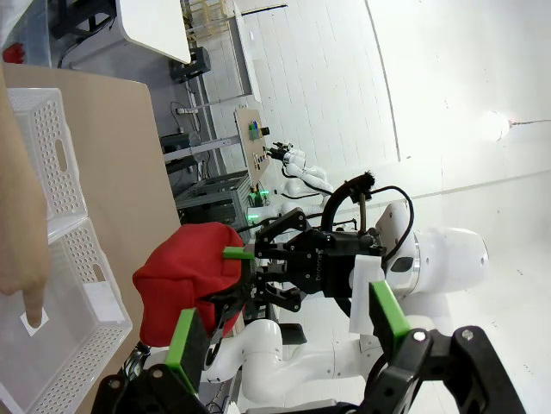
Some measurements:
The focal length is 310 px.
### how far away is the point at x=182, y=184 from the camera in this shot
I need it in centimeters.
About 315.8 centimeters.

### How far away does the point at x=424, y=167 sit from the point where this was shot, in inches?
Maybe 159.6 inches.

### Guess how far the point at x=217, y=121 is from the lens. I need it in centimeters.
Maybe 408.8 centimeters.

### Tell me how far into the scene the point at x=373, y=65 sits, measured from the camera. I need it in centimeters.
Maybe 370.6 centimeters.

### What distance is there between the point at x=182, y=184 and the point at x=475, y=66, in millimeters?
About 4210 millimeters, straight-line.

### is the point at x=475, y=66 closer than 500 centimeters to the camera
yes

